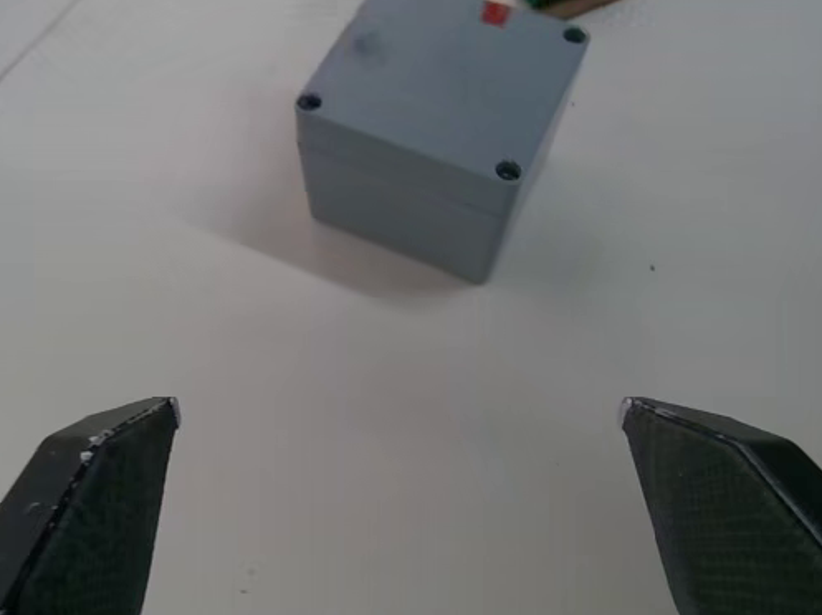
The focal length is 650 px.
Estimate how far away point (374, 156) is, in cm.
21.1
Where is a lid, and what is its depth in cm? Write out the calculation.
Location: (445, 93)
Opposite edges: (332, 49), (552, 126)
Size in the image = sqrt((552 - 332)**2 + (126 - 49)**2) = 233 px
True size ~ 7.9 cm
Depth = focal length * true size / size in the image = 650 * 7.9 / 233 = 22.0 cm
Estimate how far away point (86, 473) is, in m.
0.069
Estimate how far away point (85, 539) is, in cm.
6.7
